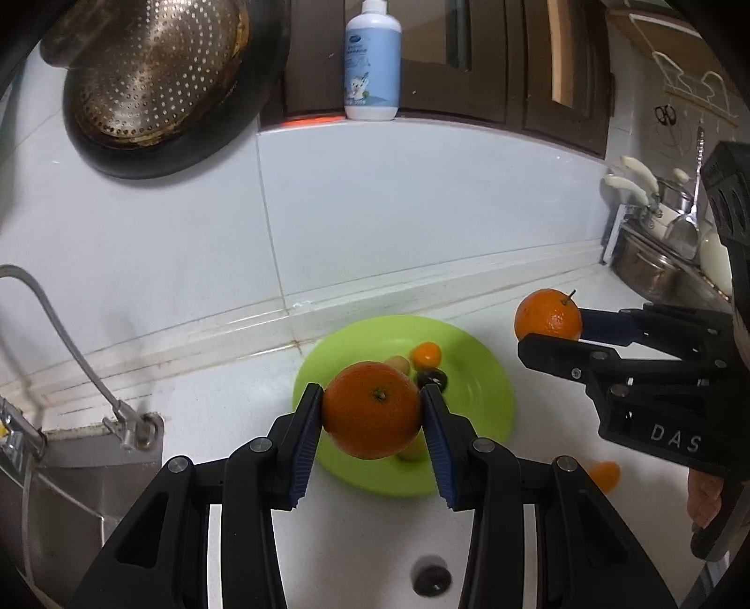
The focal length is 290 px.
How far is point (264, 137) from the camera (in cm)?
21.3
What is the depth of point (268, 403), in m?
0.281
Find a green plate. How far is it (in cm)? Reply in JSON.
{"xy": [480, 394], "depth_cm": 27.3}
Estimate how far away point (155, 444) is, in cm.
22.9
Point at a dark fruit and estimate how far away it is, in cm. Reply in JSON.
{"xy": [428, 375], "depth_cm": 27.3}
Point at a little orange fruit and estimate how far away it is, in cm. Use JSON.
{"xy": [548, 311], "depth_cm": 12.9}
